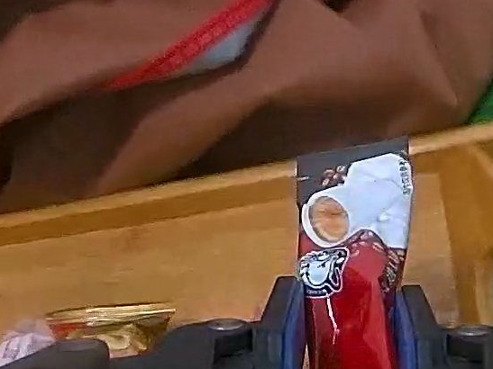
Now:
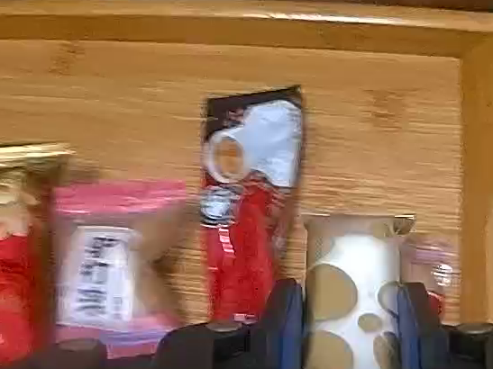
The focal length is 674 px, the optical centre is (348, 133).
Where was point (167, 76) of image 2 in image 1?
[215, 237]
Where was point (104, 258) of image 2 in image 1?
hidden
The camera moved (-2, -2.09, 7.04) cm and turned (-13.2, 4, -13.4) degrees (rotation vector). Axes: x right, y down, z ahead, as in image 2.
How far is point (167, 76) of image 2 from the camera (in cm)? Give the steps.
In image 1: (215, 237)
Lens distortion: too large to triangulate
Depth by eye ~ 26.9 cm
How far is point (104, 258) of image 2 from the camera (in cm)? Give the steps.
In image 1: hidden, so can't triangulate
Depth by eye ~ 18.5 cm
